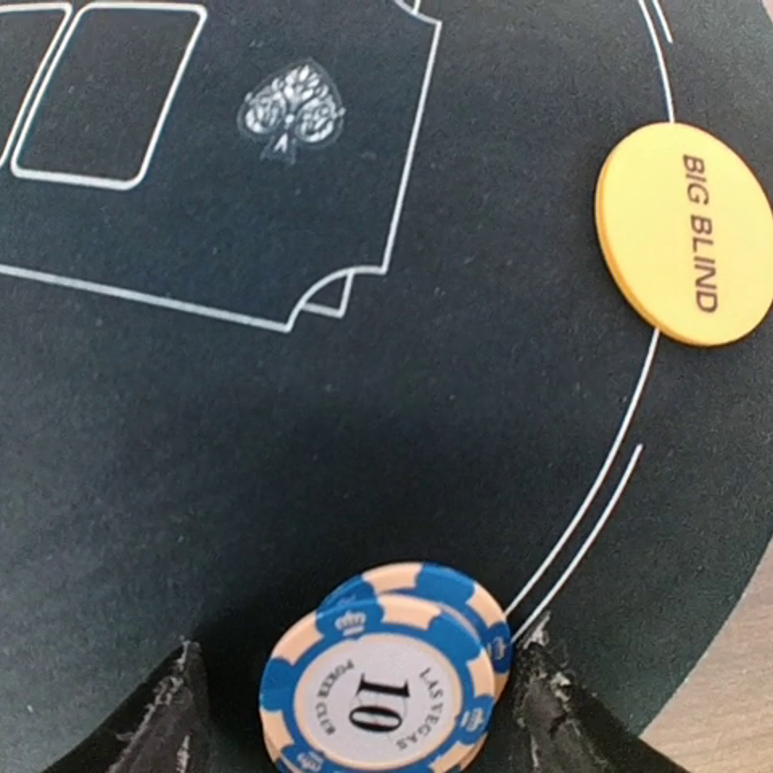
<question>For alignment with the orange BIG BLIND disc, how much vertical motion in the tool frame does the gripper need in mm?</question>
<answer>Up: 77 mm</answer>
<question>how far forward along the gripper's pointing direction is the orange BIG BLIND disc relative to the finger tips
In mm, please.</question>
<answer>36 mm</answer>
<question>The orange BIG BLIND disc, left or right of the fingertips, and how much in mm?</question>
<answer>Right: 67 mm</answer>
